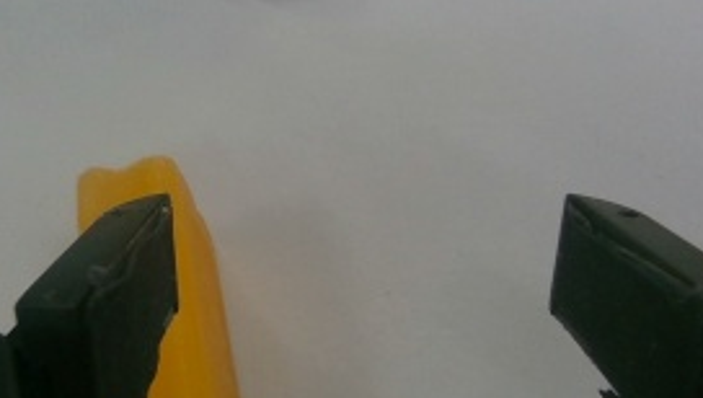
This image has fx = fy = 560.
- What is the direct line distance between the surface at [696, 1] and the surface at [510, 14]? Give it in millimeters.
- 90 mm.
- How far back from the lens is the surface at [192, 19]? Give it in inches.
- 10.8 in.
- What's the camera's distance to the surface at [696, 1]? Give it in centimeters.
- 27.9 cm.
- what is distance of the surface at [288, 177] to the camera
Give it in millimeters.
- 234 mm.
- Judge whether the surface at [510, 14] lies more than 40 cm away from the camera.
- No.
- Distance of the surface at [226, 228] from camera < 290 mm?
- Yes.
